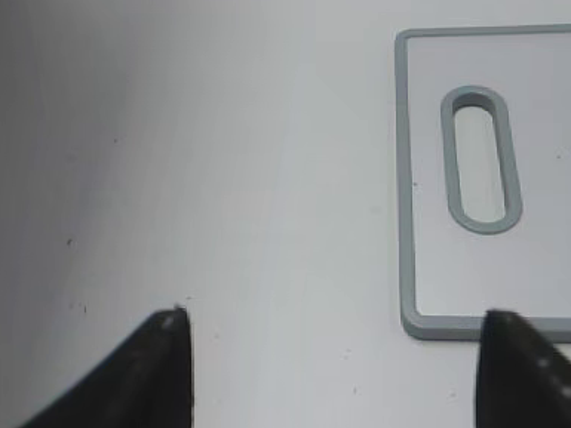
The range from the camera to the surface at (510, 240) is 0.38 metres.
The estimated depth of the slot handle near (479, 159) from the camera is 0.41 metres.
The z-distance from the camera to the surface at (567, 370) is 0.10 metres.
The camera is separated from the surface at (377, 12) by 0.50 metres.
